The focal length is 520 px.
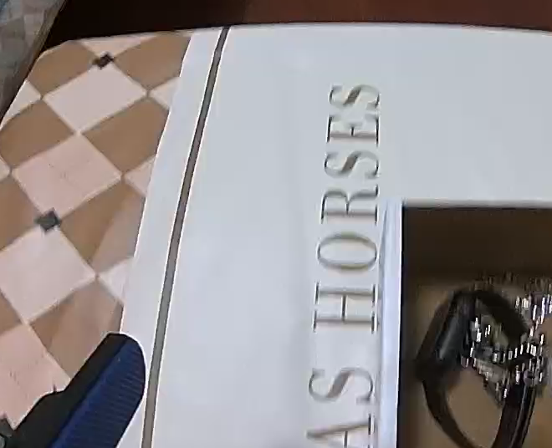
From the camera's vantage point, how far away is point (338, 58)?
302 millimetres

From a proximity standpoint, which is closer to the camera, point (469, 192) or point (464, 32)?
point (469, 192)

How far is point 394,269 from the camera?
0.168 metres

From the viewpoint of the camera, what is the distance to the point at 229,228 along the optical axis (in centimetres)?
26.3

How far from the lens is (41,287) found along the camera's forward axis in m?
0.262

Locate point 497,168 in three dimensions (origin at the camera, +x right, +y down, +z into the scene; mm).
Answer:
(119, -29, 257)

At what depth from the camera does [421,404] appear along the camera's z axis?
8.29 inches

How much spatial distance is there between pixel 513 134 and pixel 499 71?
0.159 feet

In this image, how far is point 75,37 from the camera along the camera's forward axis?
1013 millimetres

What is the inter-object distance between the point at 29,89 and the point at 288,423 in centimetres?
28.0

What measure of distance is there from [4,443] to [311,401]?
6.51 inches

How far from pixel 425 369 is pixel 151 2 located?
1.042m

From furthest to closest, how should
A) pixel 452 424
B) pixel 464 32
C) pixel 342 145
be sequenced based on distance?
pixel 464 32, pixel 342 145, pixel 452 424

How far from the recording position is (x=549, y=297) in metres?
0.220

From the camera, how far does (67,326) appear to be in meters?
0.251

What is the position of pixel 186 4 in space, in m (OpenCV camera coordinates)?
(-0.202, -0.460, 1.010)

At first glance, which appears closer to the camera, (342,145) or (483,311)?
(483,311)

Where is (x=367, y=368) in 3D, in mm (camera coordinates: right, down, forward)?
(40, 66, 224)

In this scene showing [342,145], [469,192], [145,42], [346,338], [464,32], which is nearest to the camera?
[346,338]

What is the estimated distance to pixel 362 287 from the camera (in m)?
0.240

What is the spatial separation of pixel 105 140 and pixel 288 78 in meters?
0.117

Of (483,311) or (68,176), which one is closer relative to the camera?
(483,311)

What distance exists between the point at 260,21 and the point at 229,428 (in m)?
0.886
